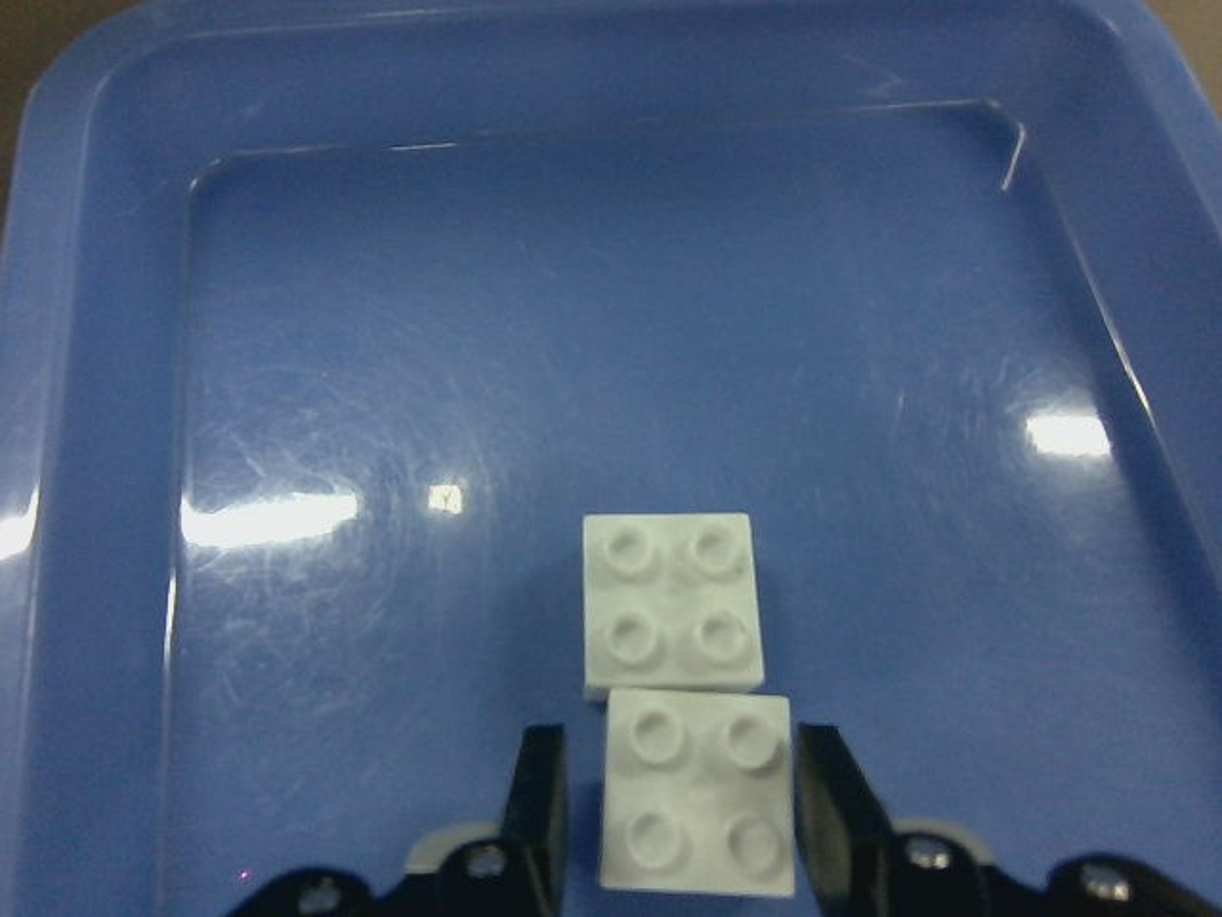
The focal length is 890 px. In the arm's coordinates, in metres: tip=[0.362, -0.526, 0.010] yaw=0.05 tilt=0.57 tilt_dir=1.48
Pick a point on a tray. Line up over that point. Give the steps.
Tray: at (476, 344)
Going straight down, the gripper lands at: (680, 778)
Gap right in the image ~ -0.041 m
Gap up in the image ~ 0.097 m
Image right, in the arm's axes = (cos(yaw), sin(yaw)) = (cos(0.05), sin(0.05)) = (0.999, 0.050)
Image up, in the arm's axes = (-sin(yaw), cos(yaw)) = (-0.050, 0.999)
Move = gap right * image right + gap up * image up = -0.041 * (0.999, 0.050) + 0.097 * (-0.050, 0.999) = (-0.046, 0.095) m
Goal = tip + move = (0.362, -0.526) + (-0.046, 0.095) = (0.316, -0.431) m
Length of the move = sqrt((-0.046)**2 + 0.095**2) = 0.106 m
Lined up to begin with (within 0.02 m)? 0.106 >= 0.02, so no
